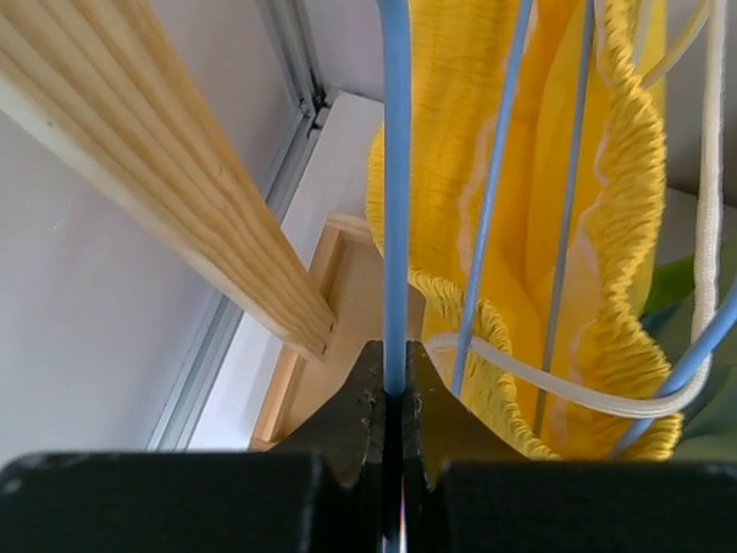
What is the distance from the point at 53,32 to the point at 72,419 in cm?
40.1

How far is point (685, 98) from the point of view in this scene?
467 mm

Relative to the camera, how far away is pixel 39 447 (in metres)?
0.430

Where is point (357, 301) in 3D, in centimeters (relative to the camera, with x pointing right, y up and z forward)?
(-1.0, -2.5, 56.5)

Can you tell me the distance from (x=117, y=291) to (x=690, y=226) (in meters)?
0.557

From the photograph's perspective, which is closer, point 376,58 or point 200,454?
point 200,454

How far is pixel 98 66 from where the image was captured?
0.153 meters

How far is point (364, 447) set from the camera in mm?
79

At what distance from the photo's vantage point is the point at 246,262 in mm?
289

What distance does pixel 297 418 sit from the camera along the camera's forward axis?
53.6 cm

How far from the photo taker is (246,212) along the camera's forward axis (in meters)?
0.271

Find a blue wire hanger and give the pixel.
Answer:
(396, 222)

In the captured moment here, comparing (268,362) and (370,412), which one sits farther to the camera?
(268,362)

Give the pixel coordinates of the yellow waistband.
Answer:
(513,151)

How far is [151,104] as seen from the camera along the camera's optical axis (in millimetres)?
179

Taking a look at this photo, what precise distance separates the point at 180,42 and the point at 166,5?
3.3 centimetres

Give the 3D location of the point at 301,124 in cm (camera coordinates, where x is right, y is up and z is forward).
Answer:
(-7.8, 18.0, 67.1)

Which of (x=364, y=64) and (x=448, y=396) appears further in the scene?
(x=364, y=64)
